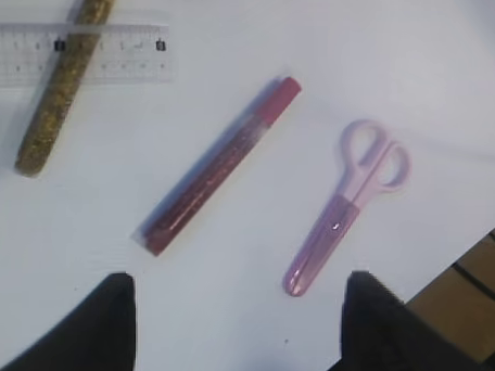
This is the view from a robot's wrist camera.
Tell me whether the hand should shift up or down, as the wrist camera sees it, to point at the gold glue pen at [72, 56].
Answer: Up.
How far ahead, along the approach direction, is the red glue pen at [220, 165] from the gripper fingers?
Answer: 177 millimeters.
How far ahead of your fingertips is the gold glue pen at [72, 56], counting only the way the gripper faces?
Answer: 166 millimeters.
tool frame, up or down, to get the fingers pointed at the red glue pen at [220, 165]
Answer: Down.
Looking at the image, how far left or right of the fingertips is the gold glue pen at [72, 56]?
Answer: Left: 82 millimeters.
